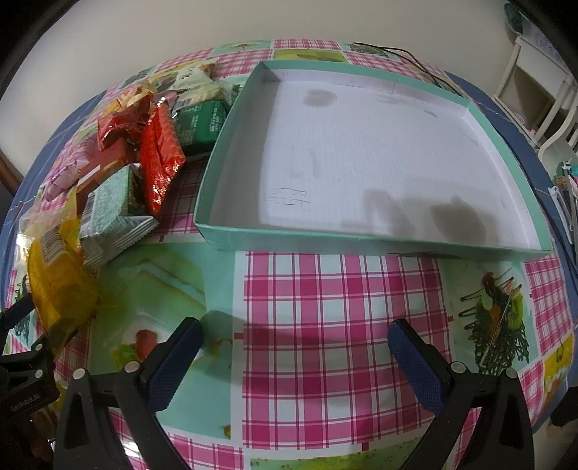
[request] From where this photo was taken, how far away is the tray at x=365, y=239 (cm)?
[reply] 9.8 centimeters.
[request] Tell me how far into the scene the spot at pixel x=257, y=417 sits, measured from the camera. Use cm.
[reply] 9.0 centimeters.
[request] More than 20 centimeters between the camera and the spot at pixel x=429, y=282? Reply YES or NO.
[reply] NO.
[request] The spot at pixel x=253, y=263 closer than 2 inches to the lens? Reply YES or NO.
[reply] NO.
